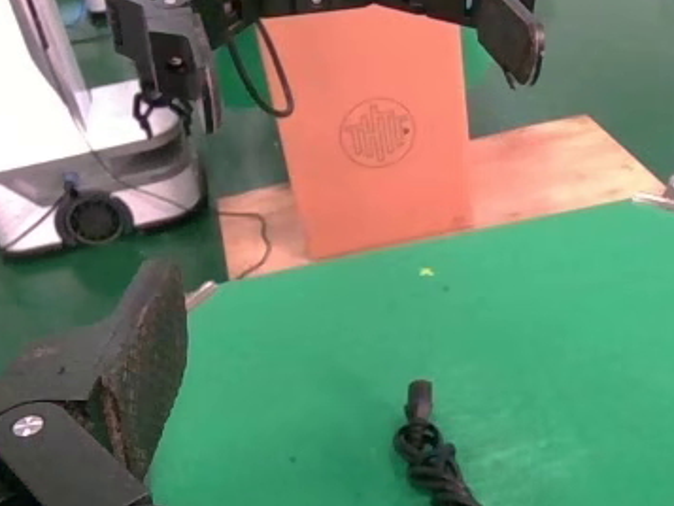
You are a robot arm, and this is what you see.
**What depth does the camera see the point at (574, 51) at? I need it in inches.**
92.5 inches

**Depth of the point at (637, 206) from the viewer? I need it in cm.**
88.2 centimeters

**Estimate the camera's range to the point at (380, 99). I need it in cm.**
163.2 centimeters

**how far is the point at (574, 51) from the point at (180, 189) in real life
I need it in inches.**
46.9 inches

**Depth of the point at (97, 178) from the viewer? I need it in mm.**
2162 millimeters

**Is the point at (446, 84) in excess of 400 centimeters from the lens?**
no

